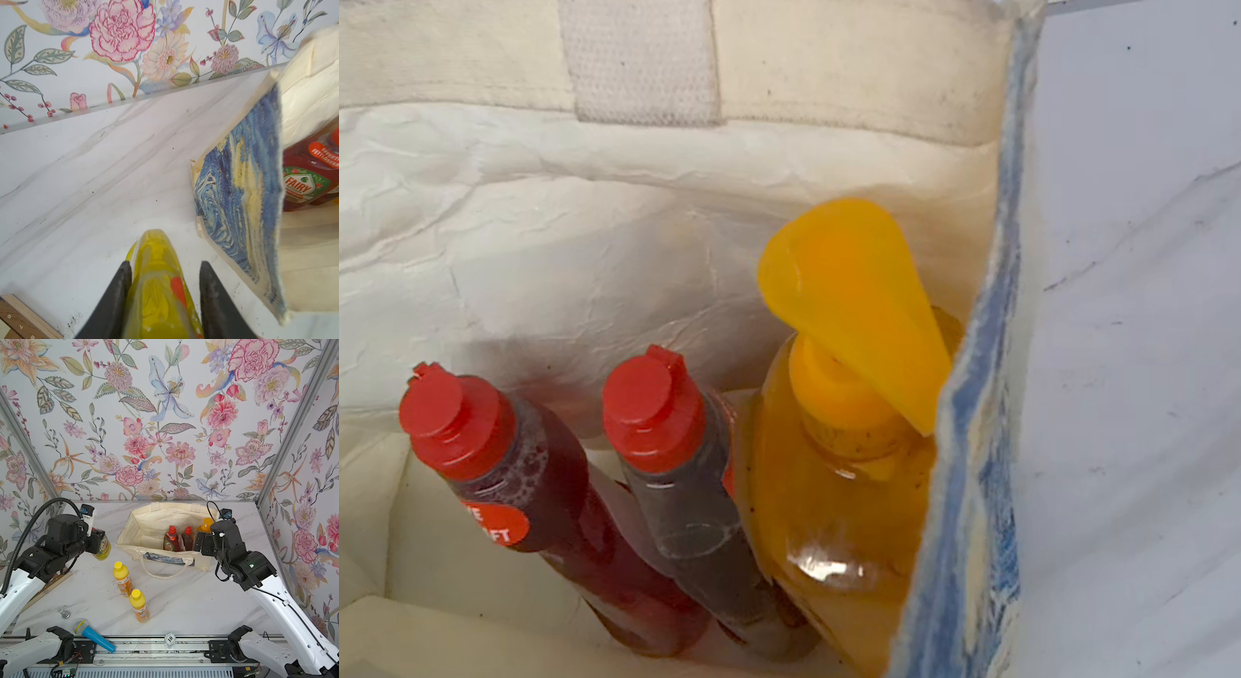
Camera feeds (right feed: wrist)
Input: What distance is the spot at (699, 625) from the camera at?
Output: 36.5 centimetres.
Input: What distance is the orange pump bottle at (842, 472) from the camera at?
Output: 21.0 centimetres.
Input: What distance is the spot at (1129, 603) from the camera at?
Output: 36.1 centimetres.
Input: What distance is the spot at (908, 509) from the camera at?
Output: 21.0 centimetres.
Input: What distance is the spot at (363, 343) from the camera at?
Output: 26.9 centimetres.
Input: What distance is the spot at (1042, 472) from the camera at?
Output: 39.9 centimetres.
